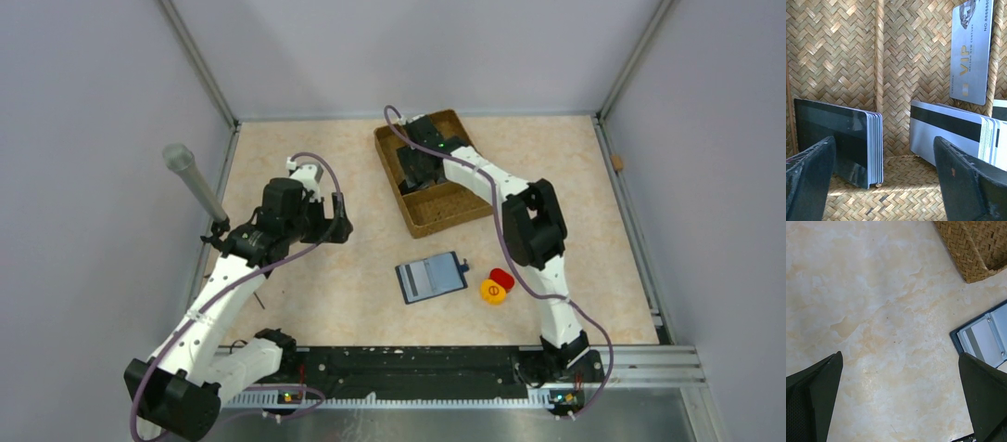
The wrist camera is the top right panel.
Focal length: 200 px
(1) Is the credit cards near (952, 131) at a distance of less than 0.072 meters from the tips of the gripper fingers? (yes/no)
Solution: Yes.
